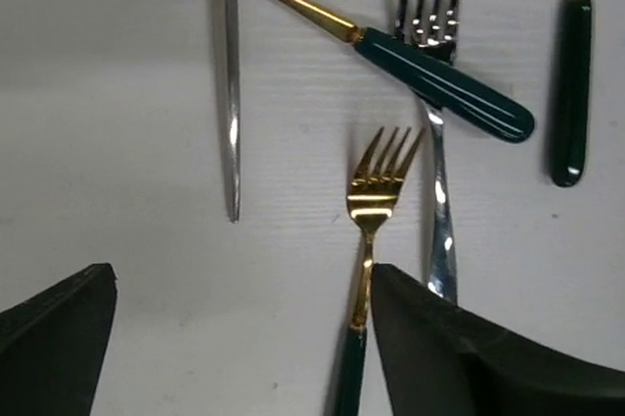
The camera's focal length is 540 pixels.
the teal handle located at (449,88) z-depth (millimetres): 209
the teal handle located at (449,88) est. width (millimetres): 14
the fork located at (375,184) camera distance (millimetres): 235
